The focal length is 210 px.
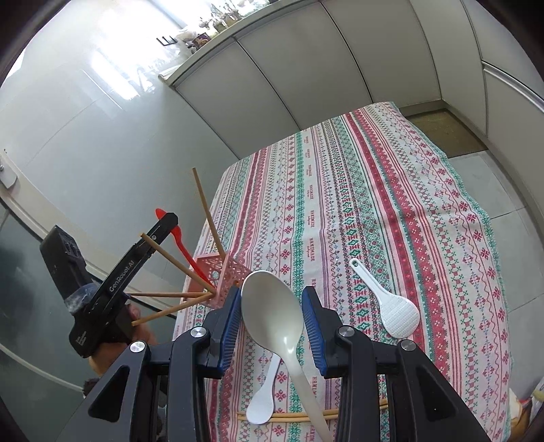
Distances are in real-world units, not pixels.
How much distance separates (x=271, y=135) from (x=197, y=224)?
0.610 meters

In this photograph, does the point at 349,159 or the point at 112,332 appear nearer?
the point at 112,332

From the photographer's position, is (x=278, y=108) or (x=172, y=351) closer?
(x=172, y=351)

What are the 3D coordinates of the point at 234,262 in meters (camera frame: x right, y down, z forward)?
(-0.056, 0.034, 0.298)

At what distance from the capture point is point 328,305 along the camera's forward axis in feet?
0.898

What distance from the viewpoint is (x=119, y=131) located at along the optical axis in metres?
0.526

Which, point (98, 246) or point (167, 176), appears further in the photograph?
point (167, 176)

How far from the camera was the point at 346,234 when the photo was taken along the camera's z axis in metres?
0.313

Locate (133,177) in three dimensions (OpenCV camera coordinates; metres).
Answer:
(-0.477, -0.209, 0.575)

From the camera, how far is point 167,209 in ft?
2.259

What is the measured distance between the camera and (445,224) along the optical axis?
220 millimetres

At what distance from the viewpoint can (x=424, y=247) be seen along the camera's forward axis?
0.233 metres

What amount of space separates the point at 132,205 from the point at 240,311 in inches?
25.50

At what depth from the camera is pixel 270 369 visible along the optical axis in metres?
0.262

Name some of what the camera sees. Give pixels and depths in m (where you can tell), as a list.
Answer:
- worktop (391, 176): 0.319 m
- small pink perforated plastic basket (217, 272)
- large beige plastic ladle-spoon (272, 313): 0.117 m
- small white soup spoon (263, 401): 0.236 m
- white ridged rice paddle (391, 302): 0.220 m

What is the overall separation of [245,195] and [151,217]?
353 mm

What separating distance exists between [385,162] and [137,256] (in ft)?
1.379

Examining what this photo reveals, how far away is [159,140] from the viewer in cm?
68.9
